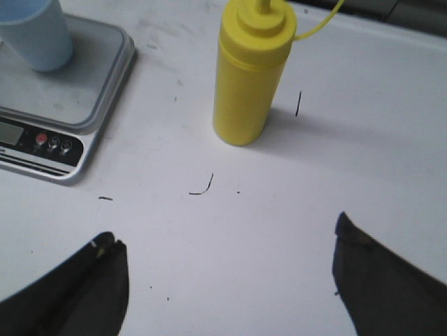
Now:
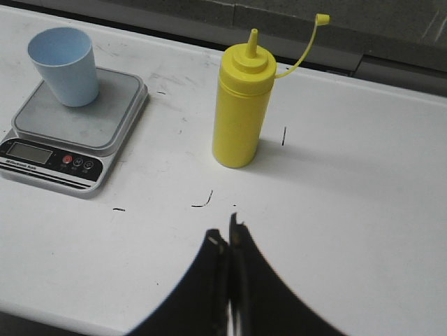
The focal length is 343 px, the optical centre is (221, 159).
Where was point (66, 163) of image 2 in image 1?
[40, 144]
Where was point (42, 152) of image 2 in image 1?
[11, 129]
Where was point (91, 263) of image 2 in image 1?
hidden
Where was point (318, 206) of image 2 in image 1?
[337, 192]
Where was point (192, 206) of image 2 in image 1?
[189, 193]
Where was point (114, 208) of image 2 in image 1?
[99, 197]
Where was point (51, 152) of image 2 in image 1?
[22, 129]
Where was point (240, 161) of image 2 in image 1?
[246, 138]
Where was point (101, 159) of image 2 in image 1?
[81, 138]
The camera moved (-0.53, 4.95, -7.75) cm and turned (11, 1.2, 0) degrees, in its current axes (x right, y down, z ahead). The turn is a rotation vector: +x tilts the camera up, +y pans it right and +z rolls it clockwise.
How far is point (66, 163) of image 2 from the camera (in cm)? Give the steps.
Match in image 1: (40, 144)
Lens distortion: small
Without the rotation = (40, 144) rotated by (-11, -1.2, 0) degrees = (29, 210)
Shift in y = 210 - 163 = 47 px
Pixels from centre = 210 - 159 = 51 px
Depth = (focal length · move down - pixels from centre · move ahead) / shift = (343 · 4.95 - 51 · (-7.75)) / 47 = (1697.85 - (-395.25)) / 47 = 2093.1 / 47 = 44.5 cm
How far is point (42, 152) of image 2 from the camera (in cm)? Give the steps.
Match in image 1: (11, 129)
Lens distortion: small
Without the rotation = (11, 129) rotated by (-11, -1.2, 0) degrees = (1, 195)
Shift in y = 195 - 152 = 43 px
Pixels from centre = 195 - 159 = 36 px
Depth = (focal length · move down - pixels from centre · move ahead) / shift = (343 · 4.95 - 36 · (-7.75)) / 43 = (1697.85 - (-279)) / 43 = 1976.85 / 43 = 46.0 cm
